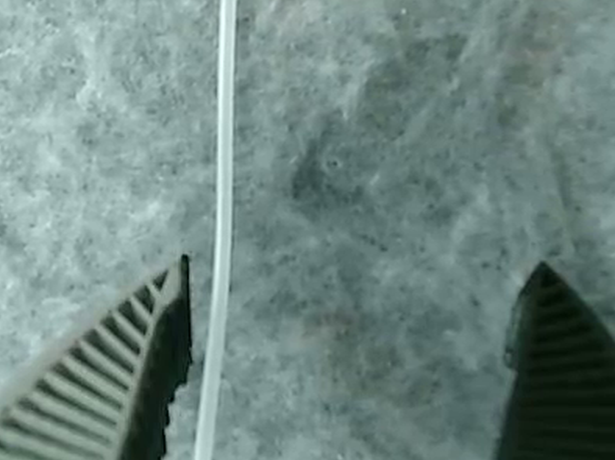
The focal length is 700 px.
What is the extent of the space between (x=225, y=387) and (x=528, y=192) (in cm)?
6.6

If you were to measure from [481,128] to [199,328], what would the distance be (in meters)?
0.063

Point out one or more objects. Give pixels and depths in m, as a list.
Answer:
- thin translucent tube (223, 183): 0.131 m

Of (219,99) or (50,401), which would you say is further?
(219,99)

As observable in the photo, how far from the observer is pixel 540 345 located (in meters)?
0.103

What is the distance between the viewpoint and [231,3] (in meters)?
0.130

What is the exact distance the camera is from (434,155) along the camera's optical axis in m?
0.128

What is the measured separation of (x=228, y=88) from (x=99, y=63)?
26 millimetres

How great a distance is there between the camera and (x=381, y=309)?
0.425 feet

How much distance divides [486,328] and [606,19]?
0.190 ft

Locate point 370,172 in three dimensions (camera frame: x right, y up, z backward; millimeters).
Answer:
(12, 11, -129)

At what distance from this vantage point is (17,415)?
8.9cm

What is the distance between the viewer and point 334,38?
0.423 feet

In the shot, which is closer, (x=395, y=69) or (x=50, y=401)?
(x=50, y=401)

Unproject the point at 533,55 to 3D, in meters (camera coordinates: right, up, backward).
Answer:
(0.040, 0.031, -0.126)

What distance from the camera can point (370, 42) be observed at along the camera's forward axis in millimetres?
128

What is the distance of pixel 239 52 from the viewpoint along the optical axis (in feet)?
0.428
